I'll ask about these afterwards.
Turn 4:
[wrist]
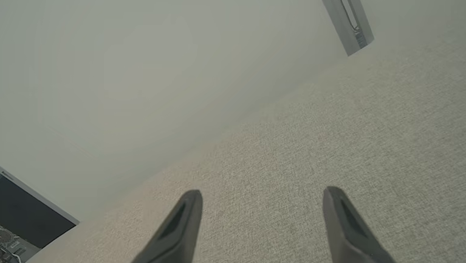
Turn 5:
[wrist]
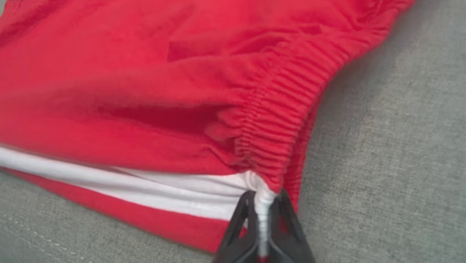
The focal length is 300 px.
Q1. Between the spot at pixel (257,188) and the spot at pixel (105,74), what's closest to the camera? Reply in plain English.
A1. Should be the spot at pixel (257,188).

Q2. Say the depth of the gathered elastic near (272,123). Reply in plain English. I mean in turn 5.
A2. 4.1 inches.

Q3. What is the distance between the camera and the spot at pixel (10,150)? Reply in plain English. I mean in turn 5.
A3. About 6.4 inches.

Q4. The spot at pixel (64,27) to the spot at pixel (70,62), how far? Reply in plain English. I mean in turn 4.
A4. It's about 2.9 inches.

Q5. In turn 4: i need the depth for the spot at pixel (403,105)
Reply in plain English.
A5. 10.4 inches or so.

